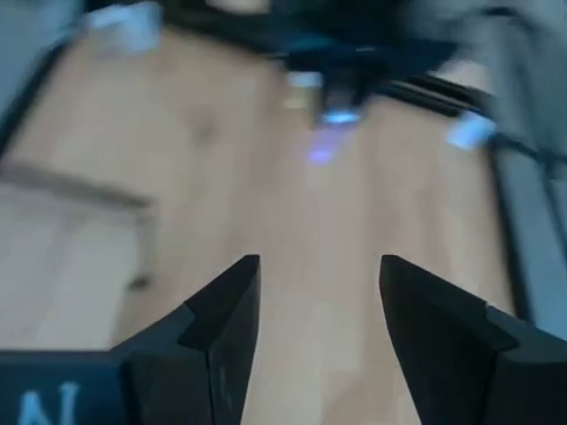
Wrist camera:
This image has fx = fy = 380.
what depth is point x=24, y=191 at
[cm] Close to 29.7 cm.
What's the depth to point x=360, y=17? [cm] The camera is 27.6 cm from point x=360, y=17.
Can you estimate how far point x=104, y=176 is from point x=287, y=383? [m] approx 0.337 m
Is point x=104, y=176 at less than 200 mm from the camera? No.
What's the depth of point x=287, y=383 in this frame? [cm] Close to 43.0 cm.
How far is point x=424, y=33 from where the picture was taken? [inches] It's about 10.2 in away.
